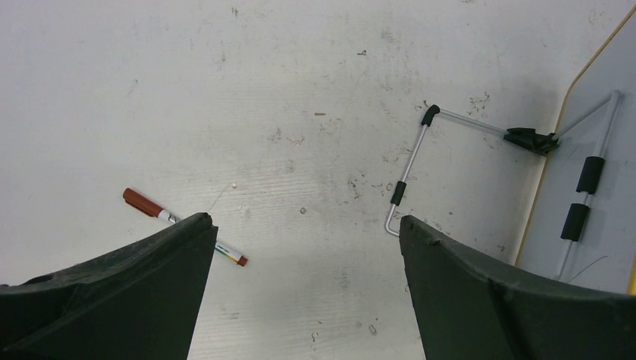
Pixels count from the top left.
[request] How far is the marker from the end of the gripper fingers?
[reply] 25.0 centimeters.
